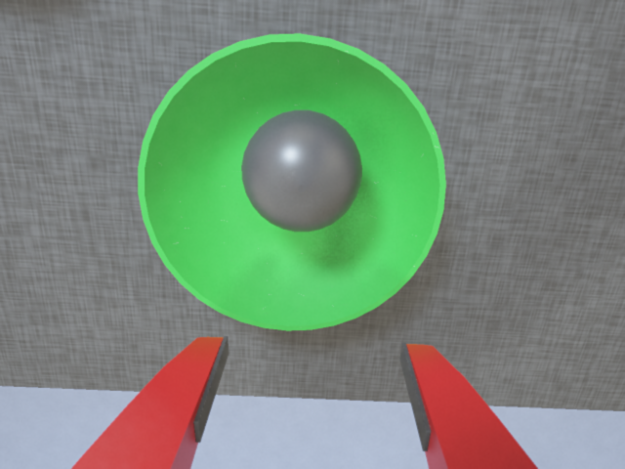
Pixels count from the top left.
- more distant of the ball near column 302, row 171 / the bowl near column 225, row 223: bowl
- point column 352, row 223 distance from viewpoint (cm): 25
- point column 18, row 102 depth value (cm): 23
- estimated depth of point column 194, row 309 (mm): 278
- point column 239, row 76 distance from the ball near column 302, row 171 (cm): 6
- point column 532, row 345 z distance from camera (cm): 29
